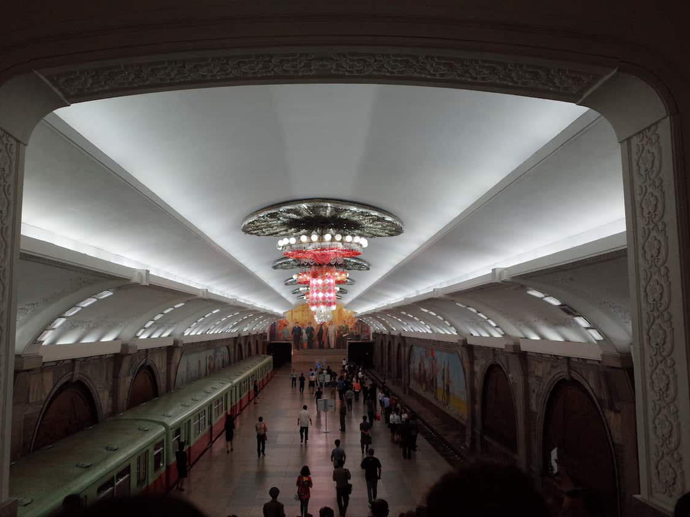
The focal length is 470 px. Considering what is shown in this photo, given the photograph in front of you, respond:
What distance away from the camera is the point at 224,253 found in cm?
960

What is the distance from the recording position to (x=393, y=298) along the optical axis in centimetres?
1861

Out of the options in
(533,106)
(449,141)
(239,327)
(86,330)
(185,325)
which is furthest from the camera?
(239,327)

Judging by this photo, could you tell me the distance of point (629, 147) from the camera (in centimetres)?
286

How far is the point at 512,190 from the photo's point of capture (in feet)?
16.7

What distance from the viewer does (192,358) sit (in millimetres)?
18680

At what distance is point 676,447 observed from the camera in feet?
8.09

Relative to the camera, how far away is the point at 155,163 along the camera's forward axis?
553 cm

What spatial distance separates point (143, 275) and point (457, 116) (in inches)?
202

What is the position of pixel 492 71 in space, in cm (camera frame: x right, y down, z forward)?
(81, -104, 264)

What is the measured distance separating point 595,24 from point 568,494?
8.91ft

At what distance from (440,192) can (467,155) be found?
51.6 inches

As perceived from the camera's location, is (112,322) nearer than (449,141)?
No

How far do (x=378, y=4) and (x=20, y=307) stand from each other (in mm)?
6084

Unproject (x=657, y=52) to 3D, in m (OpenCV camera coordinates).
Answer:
(1.62, -1.07, 2.51)

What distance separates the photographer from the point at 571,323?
25.4 ft

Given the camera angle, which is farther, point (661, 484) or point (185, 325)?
point (185, 325)

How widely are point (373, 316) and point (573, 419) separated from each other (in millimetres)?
20091

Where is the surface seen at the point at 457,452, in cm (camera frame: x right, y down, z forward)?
(303, 526, 1288)

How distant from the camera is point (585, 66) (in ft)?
8.27

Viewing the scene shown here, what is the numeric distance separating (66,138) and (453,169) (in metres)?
4.27

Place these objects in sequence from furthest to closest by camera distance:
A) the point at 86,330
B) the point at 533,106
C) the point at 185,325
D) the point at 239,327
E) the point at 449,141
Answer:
the point at 239,327 → the point at 185,325 → the point at 86,330 → the point at 449,141 → the point at 533,106

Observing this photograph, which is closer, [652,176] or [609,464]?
[652,176]
